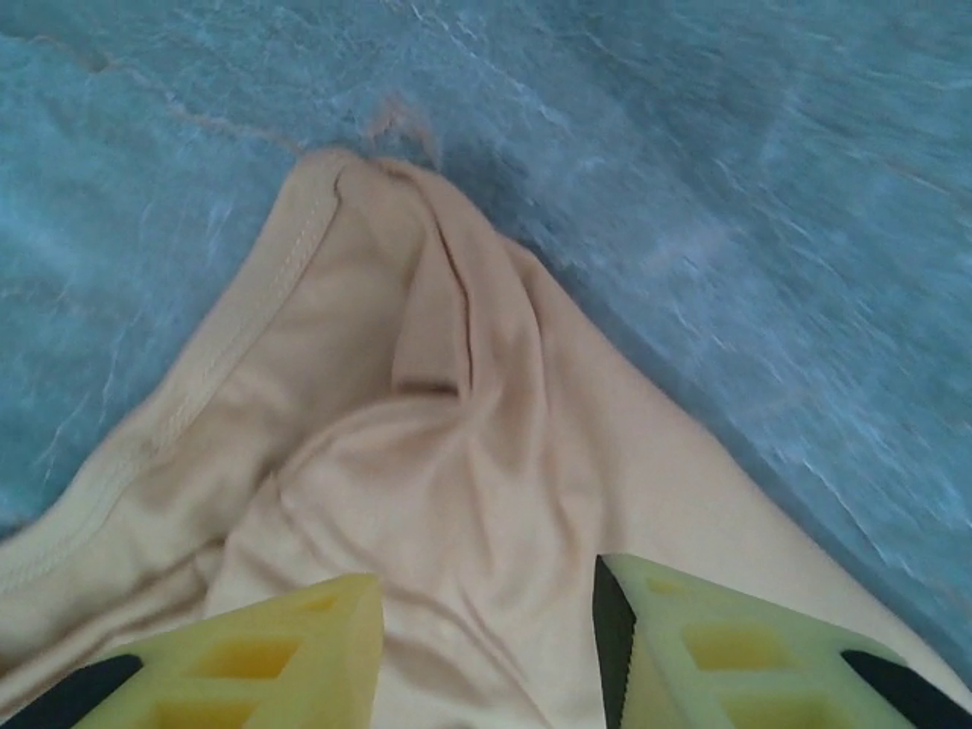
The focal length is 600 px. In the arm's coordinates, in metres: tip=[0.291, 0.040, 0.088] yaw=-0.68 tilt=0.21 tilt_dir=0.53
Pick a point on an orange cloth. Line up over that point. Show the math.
Orange cloth: pixel (397, 406)
Going straight down, the gripper lands at: (471, 458)
Error right in the picture: about -0.017 m
Error up in the picture: about 0.016 m
Picture right, in the arm's axes = (cos(yaw), sin(yaw)) = (cos(-0.68), sin(-0.68)) = (0.778, -0.629)
Picture up, in the arm's axes = (-sin(yaw), cos(yaw)) = (0.629, 0.778)
Move = error right * picture right + error up * picture up = -0.017 * (0.778, -0.629) + 0.016 * (0.629, 0.778) = (-0.003, 0.023) m
Target = tip + move = (0.291, 0.040) + (-0.003, 0.023) = (0.288, 0.063) m
Distance to move = sqrt((-0.003)^2 + 0.023^2) = 0.023 m
Lined up already (within 0.02 m)? 0.023 >= 0.02, so no
